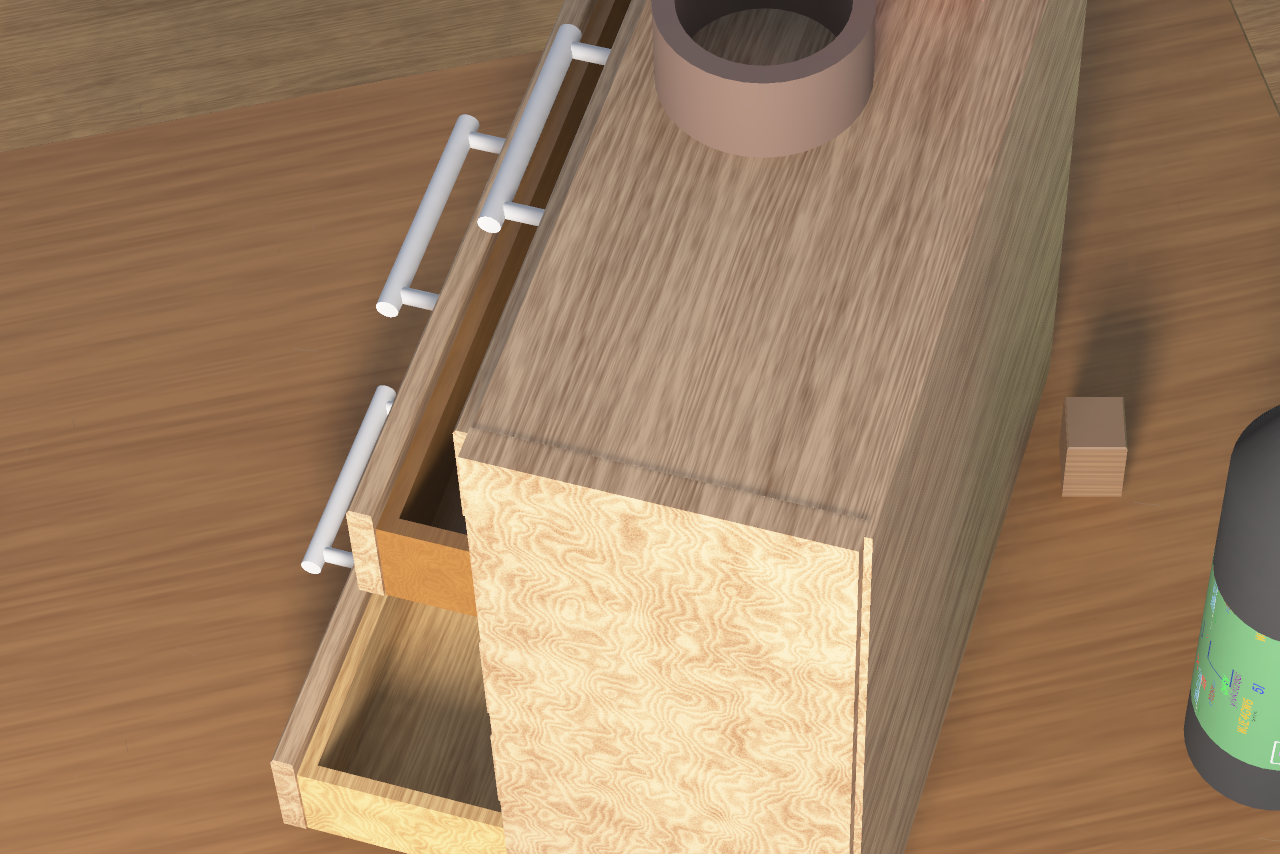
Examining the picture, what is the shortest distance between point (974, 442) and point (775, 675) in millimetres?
236

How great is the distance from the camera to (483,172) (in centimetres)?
209.7

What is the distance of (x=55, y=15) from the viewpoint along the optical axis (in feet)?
10.47

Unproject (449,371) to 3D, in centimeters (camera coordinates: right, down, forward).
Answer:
(-8.5, -2.5, 162.8)

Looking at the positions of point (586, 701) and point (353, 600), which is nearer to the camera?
point (586, 701)

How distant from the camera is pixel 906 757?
5.705 ft

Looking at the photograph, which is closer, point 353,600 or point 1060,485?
point 353,600

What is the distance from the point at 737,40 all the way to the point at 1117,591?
1.517 feet

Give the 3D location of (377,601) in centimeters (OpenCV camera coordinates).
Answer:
(-13.3, 8.9, 184.6)

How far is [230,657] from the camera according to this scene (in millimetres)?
1909

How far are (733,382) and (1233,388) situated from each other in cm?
58.3

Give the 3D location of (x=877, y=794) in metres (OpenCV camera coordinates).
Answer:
(0.108, 0.167, 1.655)

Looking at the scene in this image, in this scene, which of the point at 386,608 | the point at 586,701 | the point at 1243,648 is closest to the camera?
the point at 586,701

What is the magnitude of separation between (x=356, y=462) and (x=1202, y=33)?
0.59 meters

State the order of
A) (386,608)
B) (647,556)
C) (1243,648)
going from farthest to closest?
(386,608), (1243,648), (647,556)

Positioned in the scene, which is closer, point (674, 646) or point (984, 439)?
point (674, 646)

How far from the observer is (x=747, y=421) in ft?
4.83

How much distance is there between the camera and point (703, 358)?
1492 mm

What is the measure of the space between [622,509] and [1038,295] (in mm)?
456

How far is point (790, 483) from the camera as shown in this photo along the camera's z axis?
57.24 inches

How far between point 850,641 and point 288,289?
0.65m

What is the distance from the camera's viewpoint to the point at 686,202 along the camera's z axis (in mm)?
1540

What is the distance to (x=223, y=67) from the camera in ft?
10.33
